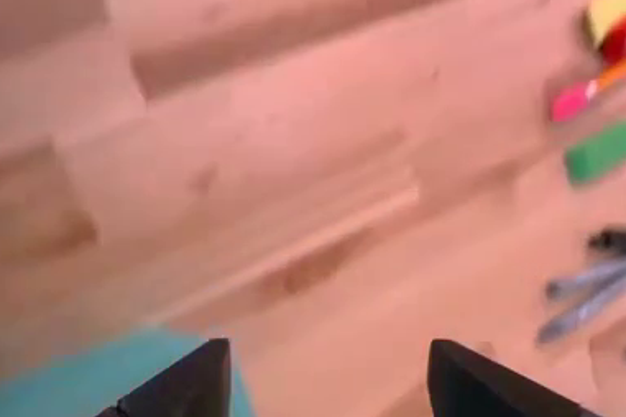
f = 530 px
Left or right of the claw is the green eraser seen at (603, 151)?
Answer:
right
How far do I need to slide sideways to line up with the small pink eraser seen at (570, 104) (cm)? Just the number. Count right as positive.
Answer:
14.3
Operator here: in the gripper camera, should I jog up or down to aim at the small pink eraser seen at (570, 104)?
Answer:
up
